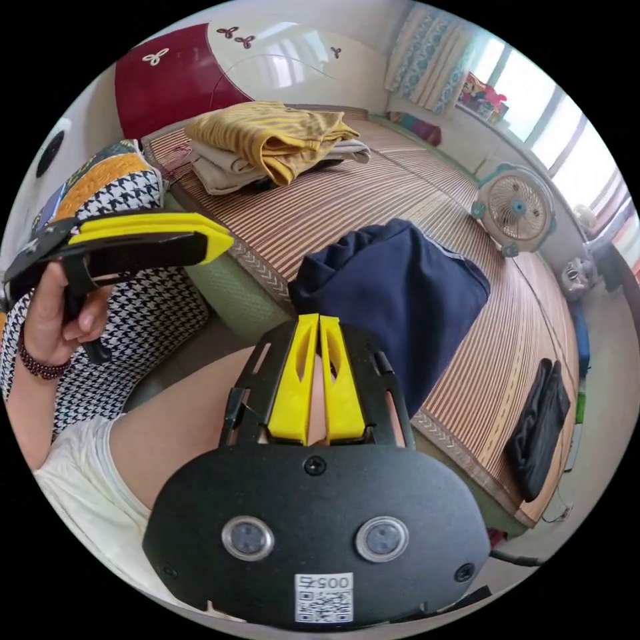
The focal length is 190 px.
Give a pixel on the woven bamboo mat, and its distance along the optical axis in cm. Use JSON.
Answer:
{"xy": [374, 193], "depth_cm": 41.9}

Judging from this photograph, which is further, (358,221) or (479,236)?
(479,236)

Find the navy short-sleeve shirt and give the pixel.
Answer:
[401, 300]

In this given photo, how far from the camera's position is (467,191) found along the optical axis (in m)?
0.66

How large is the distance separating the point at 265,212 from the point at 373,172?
0.41 meters

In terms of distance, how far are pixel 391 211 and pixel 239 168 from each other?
1.185 ft

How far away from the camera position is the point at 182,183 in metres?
0.34

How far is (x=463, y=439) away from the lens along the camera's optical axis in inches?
9.79

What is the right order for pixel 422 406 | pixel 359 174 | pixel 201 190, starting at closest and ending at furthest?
1. pixel 422 406
2. pixel 201 190
3. pixel 359 174

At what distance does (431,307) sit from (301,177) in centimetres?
45.3

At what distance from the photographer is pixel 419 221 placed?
0.41 meters

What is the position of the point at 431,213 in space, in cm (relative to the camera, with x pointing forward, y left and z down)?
(44.2, -32.4, -32.6)

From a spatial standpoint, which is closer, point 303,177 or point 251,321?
point 251,321

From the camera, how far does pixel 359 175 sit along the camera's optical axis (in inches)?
17.85

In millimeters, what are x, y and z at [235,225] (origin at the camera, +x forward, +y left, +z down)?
(323, 175, -199)

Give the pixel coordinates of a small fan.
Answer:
[516, 208]

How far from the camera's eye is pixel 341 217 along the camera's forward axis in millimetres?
361

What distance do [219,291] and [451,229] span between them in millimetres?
628

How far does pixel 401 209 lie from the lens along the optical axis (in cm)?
41.0

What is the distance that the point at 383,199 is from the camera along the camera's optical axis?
41.4cm
